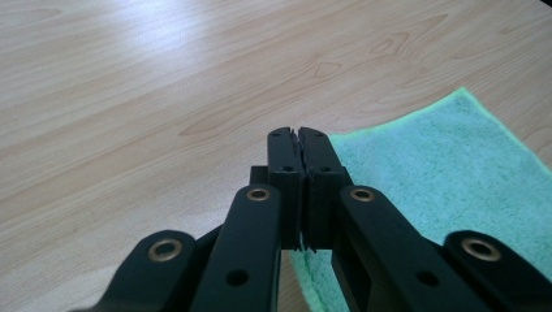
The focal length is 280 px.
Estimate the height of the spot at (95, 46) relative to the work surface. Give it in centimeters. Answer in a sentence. Relative to the work surface, the height of the spot at (95, 46) is 0.0 cm.
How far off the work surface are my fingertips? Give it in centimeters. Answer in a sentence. To bring its tips level with the work surface, the hand must descend 7.7 cm.
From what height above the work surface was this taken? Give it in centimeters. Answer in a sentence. The camera is 17.6 cm above the work surface.
